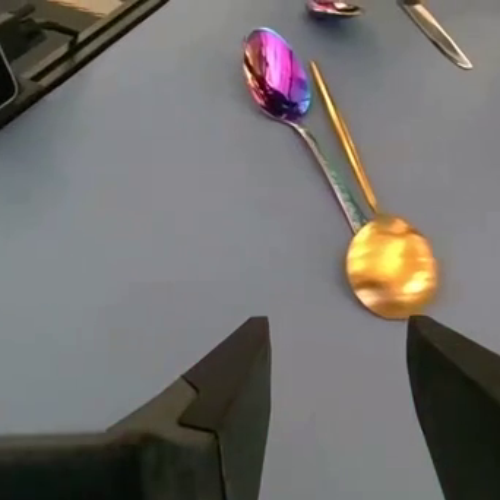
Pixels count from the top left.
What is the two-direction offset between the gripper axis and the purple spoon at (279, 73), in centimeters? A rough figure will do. 2 left and 6 up
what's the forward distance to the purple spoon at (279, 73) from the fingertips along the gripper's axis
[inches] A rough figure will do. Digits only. 9
